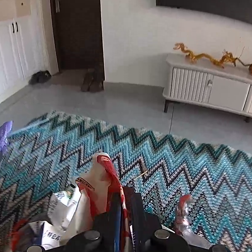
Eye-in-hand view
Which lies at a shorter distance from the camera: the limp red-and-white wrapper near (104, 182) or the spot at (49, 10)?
The limp red-and-white wrapper near (104, 182) sits closer.

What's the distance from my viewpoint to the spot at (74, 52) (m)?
It's about 2.323 m away.

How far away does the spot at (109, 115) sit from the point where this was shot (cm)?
141.9 cm from the camera.

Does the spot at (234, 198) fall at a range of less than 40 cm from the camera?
Yes

